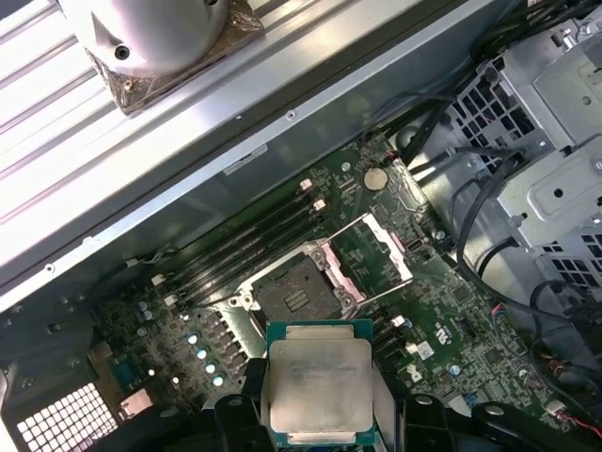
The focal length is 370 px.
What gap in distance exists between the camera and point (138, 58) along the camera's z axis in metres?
0.332

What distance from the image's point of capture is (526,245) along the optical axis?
9.61 inches

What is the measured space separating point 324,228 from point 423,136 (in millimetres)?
123

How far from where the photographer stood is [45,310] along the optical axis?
0.787 ft

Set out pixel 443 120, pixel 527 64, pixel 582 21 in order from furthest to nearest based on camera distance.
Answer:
pixel 443 120 > pixel 527 64 > pixel 582 21

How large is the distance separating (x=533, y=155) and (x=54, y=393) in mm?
370

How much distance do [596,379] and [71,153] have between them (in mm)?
505

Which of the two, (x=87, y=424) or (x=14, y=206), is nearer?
(x=87, y=424)

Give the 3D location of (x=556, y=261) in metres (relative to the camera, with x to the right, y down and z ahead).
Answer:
(0.222, 0.027, 0.319)

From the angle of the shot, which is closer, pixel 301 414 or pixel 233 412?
pixel 233 412

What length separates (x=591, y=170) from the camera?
242mm

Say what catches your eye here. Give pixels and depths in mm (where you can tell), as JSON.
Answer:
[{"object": "thin wire lever", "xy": [400, 283]}, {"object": "cpu cover", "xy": [381, 255], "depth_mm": 323}]

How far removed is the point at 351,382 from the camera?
6.05 inches

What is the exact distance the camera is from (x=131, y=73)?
348 mm

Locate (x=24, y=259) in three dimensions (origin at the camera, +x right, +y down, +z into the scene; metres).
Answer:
(-0.132, 0.014, 0.178)

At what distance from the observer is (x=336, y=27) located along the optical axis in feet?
1.182

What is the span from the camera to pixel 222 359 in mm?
319
